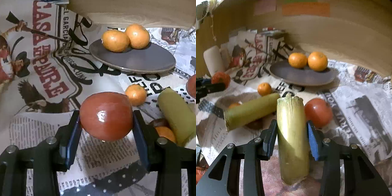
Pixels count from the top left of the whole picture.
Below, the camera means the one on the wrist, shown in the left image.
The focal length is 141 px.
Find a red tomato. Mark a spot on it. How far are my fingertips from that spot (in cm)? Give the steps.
Where the fingertips would meet: pixel (107, 114), depth ≈ 13.1 cm
Red tomato: pixel (106, 116), depth ≈ 9.3 cm
Ahead = object depth − fingertip depth = 9.3 − 13.1 = -3.8 cm
Right of the fingertips ≈ 0.0 cm
Down from the fingertips ≈ -0.9 cm
Distance = √(ahead² + right² + down²) = √((-3.8)² + 0.0² + (-0.9)²) = 3.9 cm
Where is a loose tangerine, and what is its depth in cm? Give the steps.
Pixel: (135, 94)
Edges: (131, 85), (142, 104)
Apparent size = √((142 − 131)² + (104 − 85)²) = 22 px
True size ≈ 3.4 cm
Depth = focal length × true size / apparent size = 141 × 3.4 / 22 = 21.8 cm
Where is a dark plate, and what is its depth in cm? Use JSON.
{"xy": [132, 59], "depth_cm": 31.1}
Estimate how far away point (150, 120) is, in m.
0.189
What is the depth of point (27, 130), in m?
0.144
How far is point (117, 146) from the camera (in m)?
0.153
